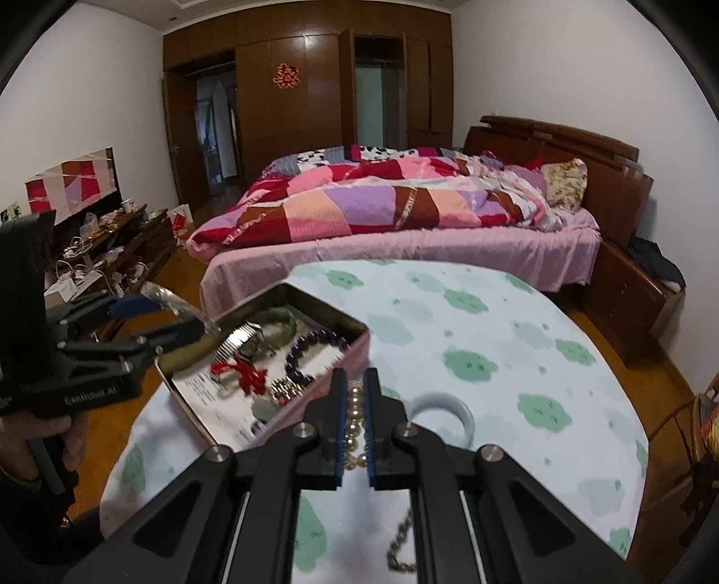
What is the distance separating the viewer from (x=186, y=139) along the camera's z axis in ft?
8.56

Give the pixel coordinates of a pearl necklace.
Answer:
(355, 418)

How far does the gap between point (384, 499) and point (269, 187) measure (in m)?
1.43

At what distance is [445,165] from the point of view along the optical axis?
126.4 cm

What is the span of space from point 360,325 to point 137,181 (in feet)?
9.10

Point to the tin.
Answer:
(288, 418)

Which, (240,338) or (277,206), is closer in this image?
(240,338)

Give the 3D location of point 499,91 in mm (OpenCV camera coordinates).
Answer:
(1465, -2117, 1787)

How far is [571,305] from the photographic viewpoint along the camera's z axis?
1249 mm

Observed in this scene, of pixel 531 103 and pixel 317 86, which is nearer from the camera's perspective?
pixel 531 103

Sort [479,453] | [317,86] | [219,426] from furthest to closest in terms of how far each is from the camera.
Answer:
[317,86] → [219,426] → [479,453]

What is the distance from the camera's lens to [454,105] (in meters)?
2.62

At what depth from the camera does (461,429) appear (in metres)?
0.23

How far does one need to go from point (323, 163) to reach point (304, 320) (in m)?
1.50

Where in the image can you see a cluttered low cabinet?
(104, 252)

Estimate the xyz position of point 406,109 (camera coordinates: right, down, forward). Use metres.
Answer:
(0.654, -2.312, 2.588)

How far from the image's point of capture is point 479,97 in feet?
6.95

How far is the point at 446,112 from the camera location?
8.837ft

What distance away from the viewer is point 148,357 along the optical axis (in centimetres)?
12.6

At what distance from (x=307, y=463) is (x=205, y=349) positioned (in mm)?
278
